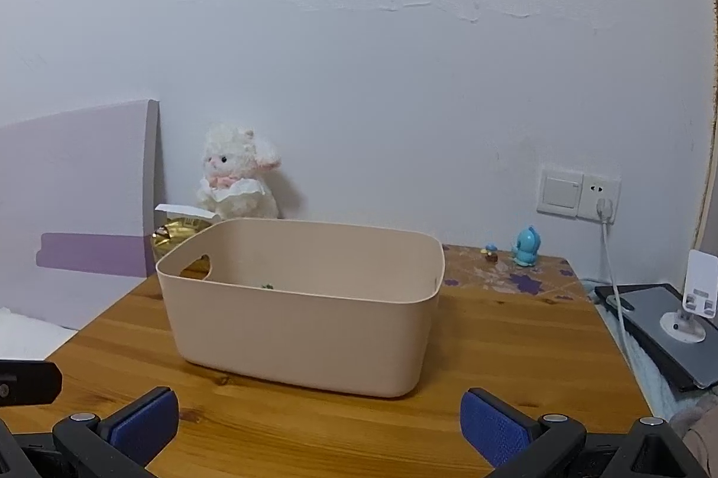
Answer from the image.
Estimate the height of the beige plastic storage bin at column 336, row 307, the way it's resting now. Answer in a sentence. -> Its top is 12.1 centimeters up.
